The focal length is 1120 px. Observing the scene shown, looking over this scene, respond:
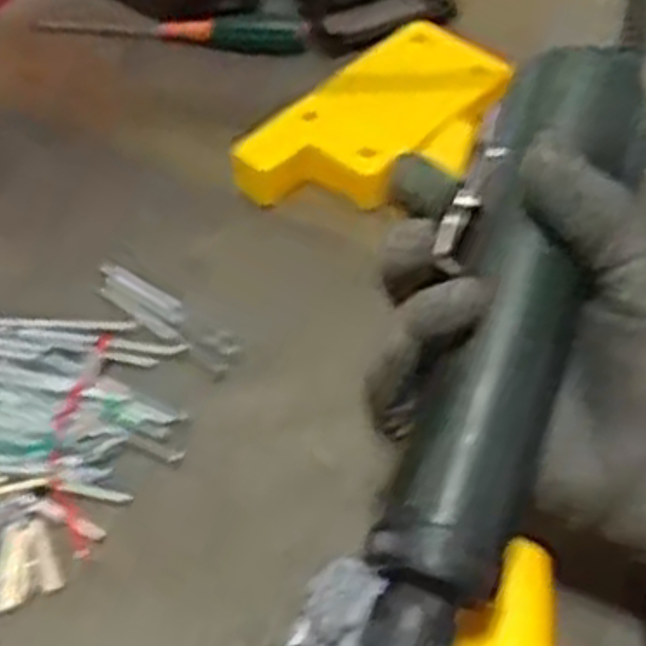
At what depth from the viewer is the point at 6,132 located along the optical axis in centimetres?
54.2

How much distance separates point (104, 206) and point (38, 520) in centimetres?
16.3

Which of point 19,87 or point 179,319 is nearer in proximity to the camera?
point 179,319

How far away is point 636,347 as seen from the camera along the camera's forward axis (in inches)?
14.09

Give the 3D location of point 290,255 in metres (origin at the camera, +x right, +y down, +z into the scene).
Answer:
(-0.015, -0.030, 0.513)

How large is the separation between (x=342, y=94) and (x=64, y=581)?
263mm

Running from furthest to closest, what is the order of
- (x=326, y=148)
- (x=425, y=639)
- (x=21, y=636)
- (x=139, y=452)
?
1. (x=326, y=148)
2. (x=139, y=452)
3. (x=21, y=636)
4. (x=425, y=639)

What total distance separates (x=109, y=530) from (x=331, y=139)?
0.208 meters

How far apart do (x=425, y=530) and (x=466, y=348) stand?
0.205ft

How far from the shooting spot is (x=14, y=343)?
47.4 cm

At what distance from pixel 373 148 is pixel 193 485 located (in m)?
0.176

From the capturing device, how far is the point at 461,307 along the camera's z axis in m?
0.349

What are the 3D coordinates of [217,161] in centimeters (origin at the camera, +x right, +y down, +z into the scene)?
(-5.1, -7.6, 54.6)

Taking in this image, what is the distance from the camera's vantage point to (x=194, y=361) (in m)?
0.471

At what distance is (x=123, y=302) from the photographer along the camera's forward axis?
1.604 ft

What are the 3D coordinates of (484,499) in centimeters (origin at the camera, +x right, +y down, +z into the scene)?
(4.7, 5.2, 33.0)

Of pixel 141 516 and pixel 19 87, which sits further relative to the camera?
pixel 19 87

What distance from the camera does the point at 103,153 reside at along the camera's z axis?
547mm

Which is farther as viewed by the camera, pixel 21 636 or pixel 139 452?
pixel 139 452

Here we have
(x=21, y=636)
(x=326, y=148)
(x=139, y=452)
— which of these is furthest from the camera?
(x=326, y=148)

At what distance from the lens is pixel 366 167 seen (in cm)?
51.2

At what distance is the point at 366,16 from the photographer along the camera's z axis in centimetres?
61.4

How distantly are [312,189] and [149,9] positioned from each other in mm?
171
